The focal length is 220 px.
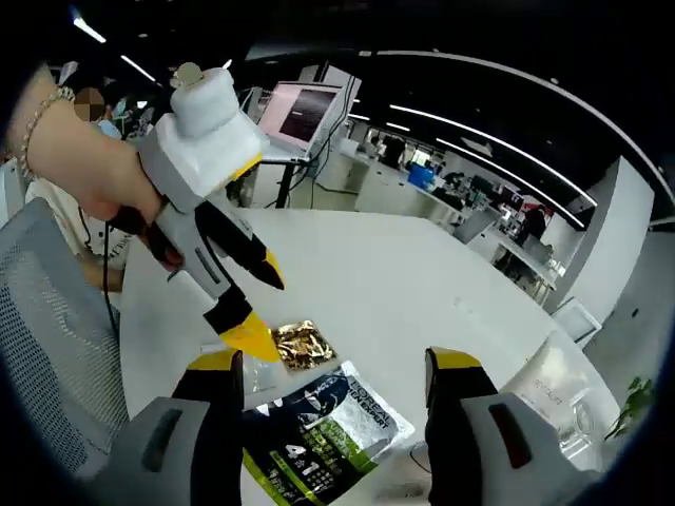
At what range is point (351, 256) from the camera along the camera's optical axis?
0.477 metres

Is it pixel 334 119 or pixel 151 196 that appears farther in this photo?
pixel 334 119

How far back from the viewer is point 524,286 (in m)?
2.288

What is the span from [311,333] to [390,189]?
263.9 centimetres

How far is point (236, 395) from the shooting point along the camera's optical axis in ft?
0.247

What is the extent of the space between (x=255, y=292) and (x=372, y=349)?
6.99 inches

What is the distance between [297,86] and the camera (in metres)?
0.591

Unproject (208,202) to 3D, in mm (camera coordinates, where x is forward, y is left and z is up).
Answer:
(154, 100, 41)

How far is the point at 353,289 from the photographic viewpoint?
0.378 m

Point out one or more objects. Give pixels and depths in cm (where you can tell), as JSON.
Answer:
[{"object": "grey mesh chair", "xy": [47, 348]}, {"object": "pale bottle", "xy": [557, 388]}, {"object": "packet", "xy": [322, 427], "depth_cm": 16.2}]

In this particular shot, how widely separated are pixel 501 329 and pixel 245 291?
1.833 feet

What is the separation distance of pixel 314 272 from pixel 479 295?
46.9 centimetres

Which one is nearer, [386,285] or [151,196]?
[151,196]

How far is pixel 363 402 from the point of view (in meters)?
0.198

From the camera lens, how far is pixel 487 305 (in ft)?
1.613

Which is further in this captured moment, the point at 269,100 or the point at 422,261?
the point at 269,100

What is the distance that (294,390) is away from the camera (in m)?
0.193

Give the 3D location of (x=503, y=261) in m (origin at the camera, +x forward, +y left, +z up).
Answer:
(2.505, -2.403, -0.115)
